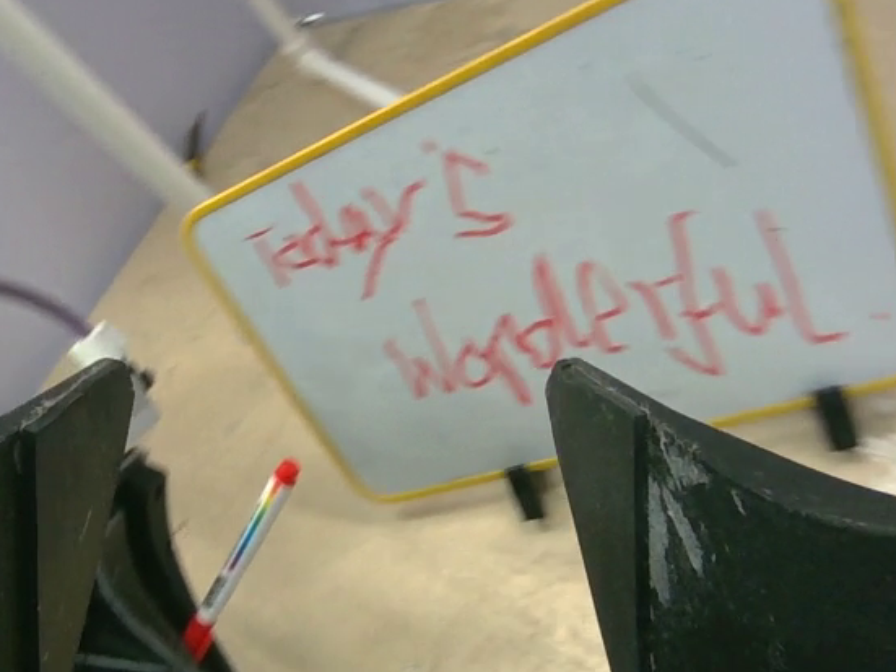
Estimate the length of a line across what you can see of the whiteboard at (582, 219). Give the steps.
Actual span ≈ 29.4 cm
Edge pixels: (236, 319), (883, 133)
Span in the image = √((883 − 236)² + (319 − 133)²) = 673 px
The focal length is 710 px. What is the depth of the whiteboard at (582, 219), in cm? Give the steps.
Depth = focal length × actual span ÷ span in the image = 710 × 29.4 ÷ 673 = 31.0 cm
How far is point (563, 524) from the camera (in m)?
0.378
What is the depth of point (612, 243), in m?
0.308
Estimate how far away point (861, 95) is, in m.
0.256
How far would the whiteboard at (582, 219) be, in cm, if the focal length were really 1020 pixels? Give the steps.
Depth = focal length × actual span ÷ span in the image = 1020 × 29.4 ÷ 673 = 44.6 cm
